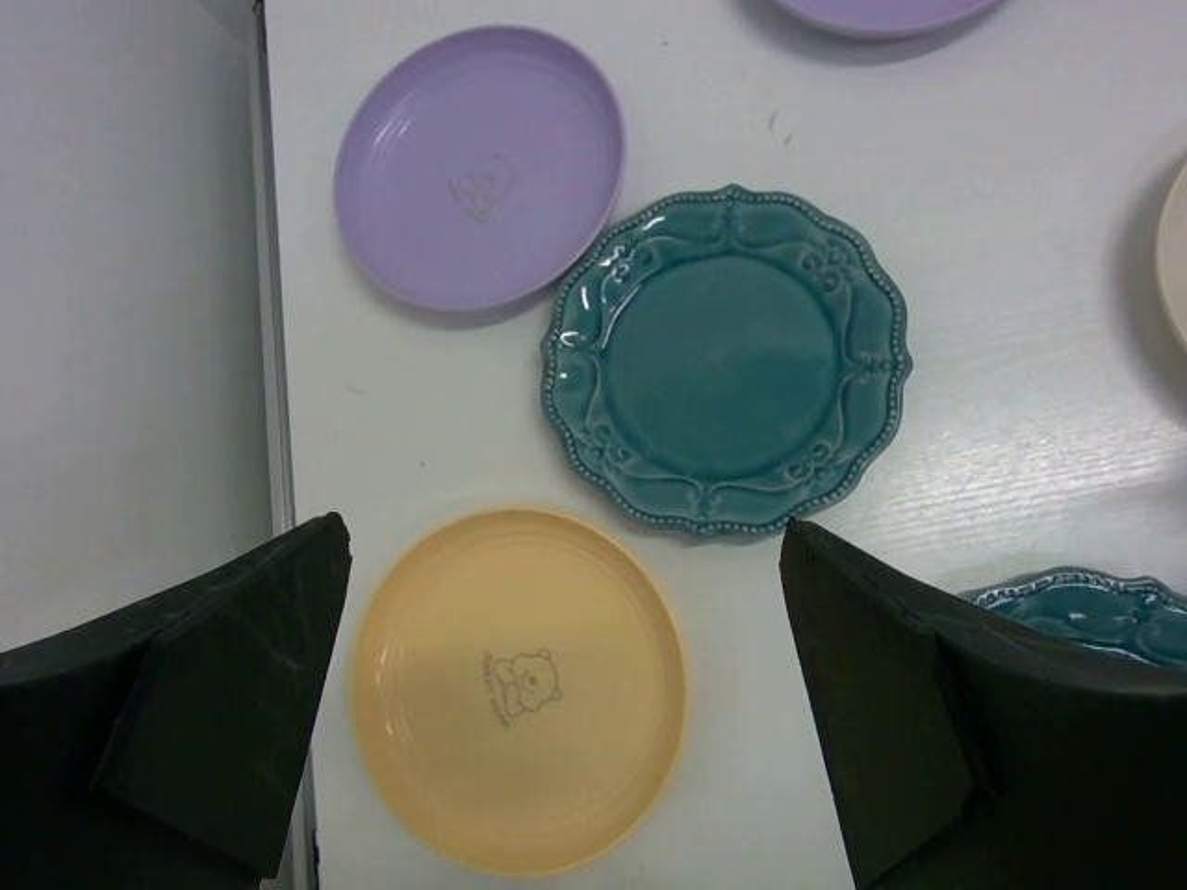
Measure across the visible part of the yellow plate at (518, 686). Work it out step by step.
Actual span ≈ 19.3 cm
Edges: (355, 691), (687, 691)
Apparent span = 687 − 355 = 332 px
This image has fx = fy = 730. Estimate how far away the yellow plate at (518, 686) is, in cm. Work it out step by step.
Depth = focal length × actual span ÷ apparent span = 730 × 19.3 ÷ 332 = 42.4 cm
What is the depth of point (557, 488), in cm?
43.9
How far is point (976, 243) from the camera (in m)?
0.41
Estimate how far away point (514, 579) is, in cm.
43.0
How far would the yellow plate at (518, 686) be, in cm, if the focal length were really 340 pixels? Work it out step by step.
Depth = focal length × actual span ÷ apparent span = 340 × 19.3 ÷ 332 = 19.8 cm
